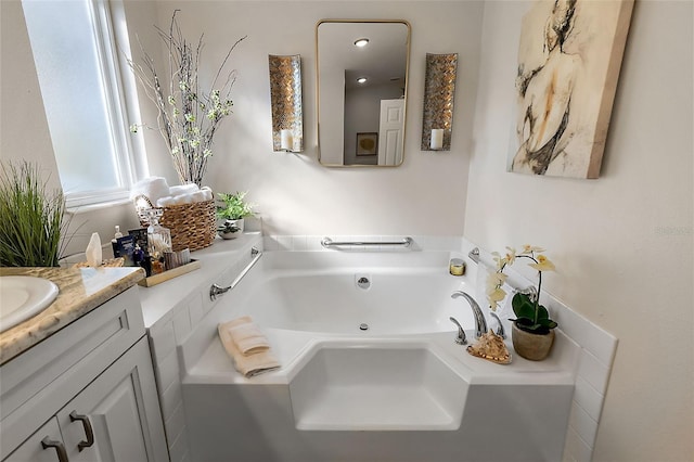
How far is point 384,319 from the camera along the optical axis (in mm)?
2135

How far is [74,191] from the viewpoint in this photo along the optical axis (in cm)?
142

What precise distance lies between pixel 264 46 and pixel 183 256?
1372mm

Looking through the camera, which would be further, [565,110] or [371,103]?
[371,103]

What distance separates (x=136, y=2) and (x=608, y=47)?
2171mm

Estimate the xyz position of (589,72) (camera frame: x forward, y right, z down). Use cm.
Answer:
(102, 80, -53)

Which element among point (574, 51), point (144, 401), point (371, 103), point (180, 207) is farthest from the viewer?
point (371, 103)

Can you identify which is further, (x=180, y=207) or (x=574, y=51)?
(x=180, y=207)

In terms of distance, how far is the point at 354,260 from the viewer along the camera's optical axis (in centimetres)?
219

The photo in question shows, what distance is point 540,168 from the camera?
4.18 feet

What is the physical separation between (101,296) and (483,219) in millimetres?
1843

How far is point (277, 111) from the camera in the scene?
1.94 metres

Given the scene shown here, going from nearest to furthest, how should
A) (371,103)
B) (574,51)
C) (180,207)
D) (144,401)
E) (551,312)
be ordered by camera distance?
(144,401) < (574,51) < (551,312) < (180,207) < (371,103)

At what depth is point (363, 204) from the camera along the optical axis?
212 centimetres

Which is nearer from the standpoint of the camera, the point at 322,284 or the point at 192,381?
the point at 192,381

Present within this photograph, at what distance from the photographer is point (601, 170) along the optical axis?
104cm

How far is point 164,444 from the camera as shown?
101 cm

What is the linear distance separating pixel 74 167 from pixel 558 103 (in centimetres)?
209

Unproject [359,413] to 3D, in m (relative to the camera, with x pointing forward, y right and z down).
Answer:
(1.20, 0.05, 0.71)

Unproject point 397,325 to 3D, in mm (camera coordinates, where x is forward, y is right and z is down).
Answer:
(2123, 348, 655)

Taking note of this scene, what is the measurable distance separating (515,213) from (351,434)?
124 cm

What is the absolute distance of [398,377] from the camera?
52.6 inches

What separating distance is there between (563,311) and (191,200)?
176 cm
